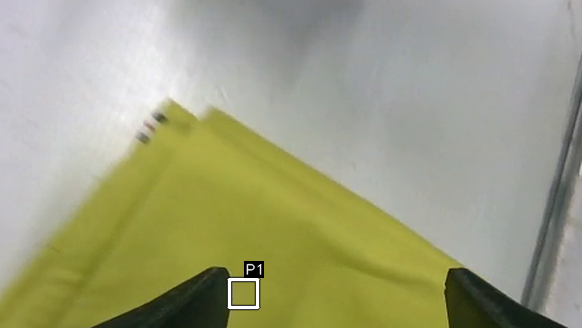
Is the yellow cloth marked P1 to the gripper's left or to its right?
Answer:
Left.
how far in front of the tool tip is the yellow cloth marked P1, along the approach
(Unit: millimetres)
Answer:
86 mm.
